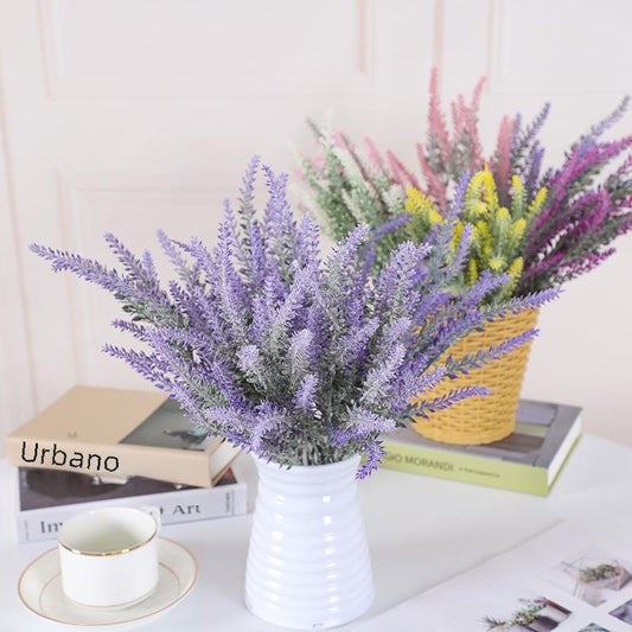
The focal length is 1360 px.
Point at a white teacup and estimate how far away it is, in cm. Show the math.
Pixel: (109, 556)
Opposite edges: (65, 594), (159, 512)
Size in pixels = √((159 − 65)² + (594 − 512)²) = 125 px
Physical size ≈ 10.1 cm
Depth = focal length × physical size / size in pixels = 1360 × 10.1 / 125 = 109.9 cm
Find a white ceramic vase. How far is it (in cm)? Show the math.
Pixel: (308, 547)
Opposite edges: (307, 466), (308, 629)
Size in pixels = √((308 − 307)² + (629 − 466)²) = 163 px
Physical size ≈ 13.0 cm
Depth = focal length × physical size / size in pixels = 1360 × 13.0 / 163 = 108.5 cm
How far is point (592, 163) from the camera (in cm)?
133.3
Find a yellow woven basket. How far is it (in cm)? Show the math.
Pixel: (490, 376)
Opposite edges: (449, 442), (530, 310)
Size in pixels = √((530 − 449)² + (442 − 310)²) = 155 px
Physical size ≈ 15.5 cm
Depth = focal length × physical size / size in pixels = 1360 × 15.5 / 155 = 136.0 cm
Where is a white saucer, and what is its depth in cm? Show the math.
Pixel: (72, 613)
Opposite edges: (20, 597), (196, 580)
Size in pixels = √((196 − 20)² + (597 − 580)²) = 177 px
Physical size ≈ 14.8 cm
Depth = focal length × physical size / size in pixels = 1360 × 14.8 / 177 = 113.7 cm
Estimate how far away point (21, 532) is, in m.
1.24
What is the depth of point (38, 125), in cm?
180.1
